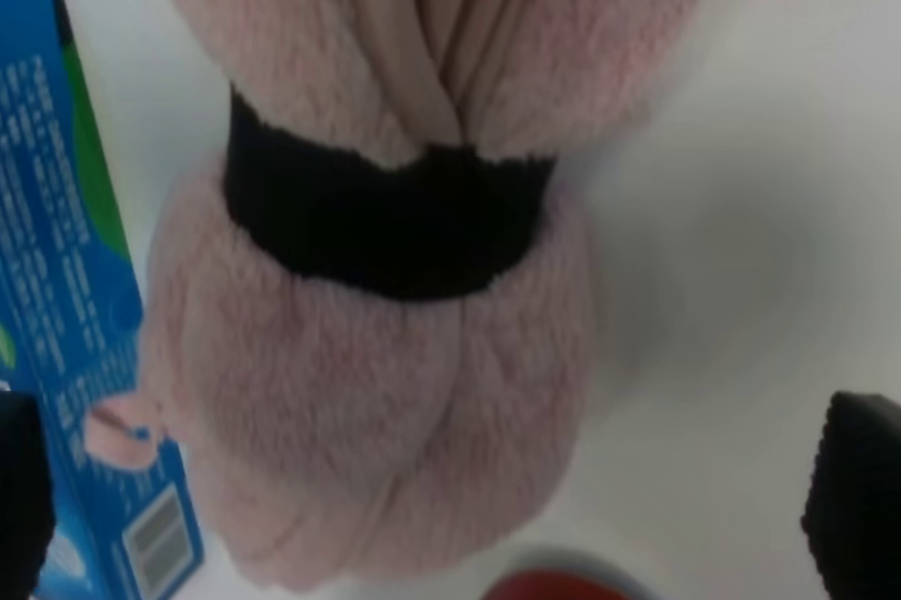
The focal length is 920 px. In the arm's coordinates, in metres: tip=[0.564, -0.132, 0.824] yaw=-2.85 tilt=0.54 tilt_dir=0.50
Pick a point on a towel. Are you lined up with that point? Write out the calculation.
Towel: pixel (383, 383)
Going straight down, the gripper lands at: (665, 192)
Offset right in the image ≈ -0.025 m
Offset up in the image ≈ -0.009 m
Image right, in the arm's axes = (cos(yaw), sin(yaw)) = (cos(-2.85), sin(-2.85)) = (-0.958, -0.287)
Image up, in the arm's axes = (-sin(yaw), cos(yaw)) = (0.287, -0.958)
Move = offset right · image right + offset up · image up = -0.025 · (-0.958, -0.287) + (-0.009) · (0.287, -0.958) = (0.021, 0.016) m
Target = tip + move = (0.564, -0.132) + (0.021, 0.016) = (0.585, -0.116) m
Length of the move = √(0.021² + 0.016²) = 0.026 m
Lined up (within 0.02 m)? 0.026 ≥ 0.02, so no
